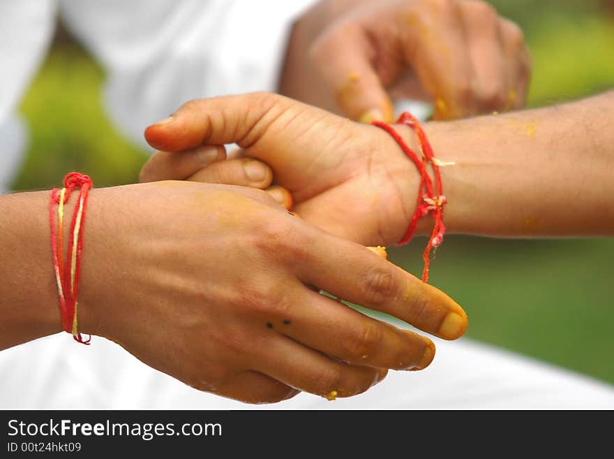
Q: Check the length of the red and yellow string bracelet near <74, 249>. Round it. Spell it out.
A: Seven centimetres
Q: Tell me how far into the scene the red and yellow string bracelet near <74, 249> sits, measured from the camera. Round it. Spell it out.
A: Forty-seven centimetres
